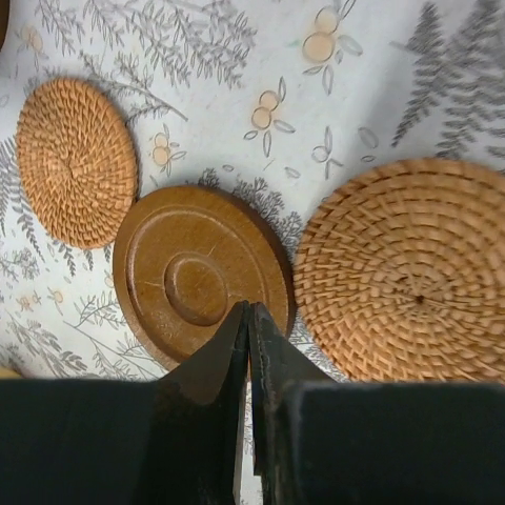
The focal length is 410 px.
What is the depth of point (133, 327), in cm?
24.0
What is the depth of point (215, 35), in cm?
18.2
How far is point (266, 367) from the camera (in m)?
0.086
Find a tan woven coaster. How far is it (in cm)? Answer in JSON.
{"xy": [76, 157], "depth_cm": 23.2}
